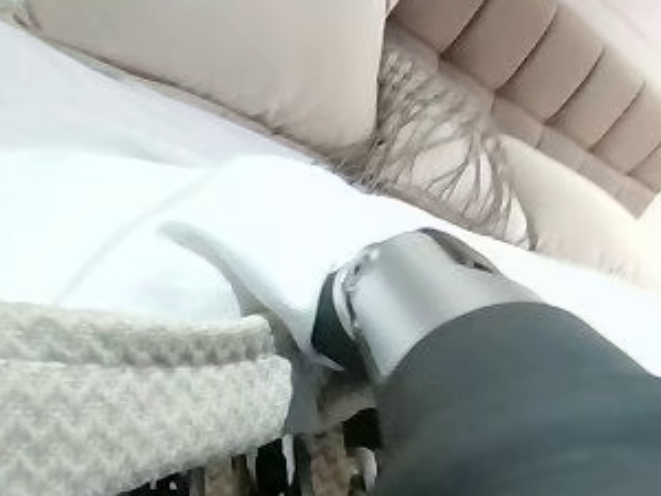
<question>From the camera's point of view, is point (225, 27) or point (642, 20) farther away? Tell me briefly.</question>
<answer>I'd go with point (642, 20).</answer>
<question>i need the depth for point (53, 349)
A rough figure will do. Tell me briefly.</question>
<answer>78 millimetres.</answer>
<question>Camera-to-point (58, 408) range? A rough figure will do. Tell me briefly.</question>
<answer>Depth: 77 millimetres.</answer>
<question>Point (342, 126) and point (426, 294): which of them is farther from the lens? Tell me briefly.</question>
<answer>Point (342, 126), I'd say.</answer>
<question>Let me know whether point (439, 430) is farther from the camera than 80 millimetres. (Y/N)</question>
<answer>N.</answer>
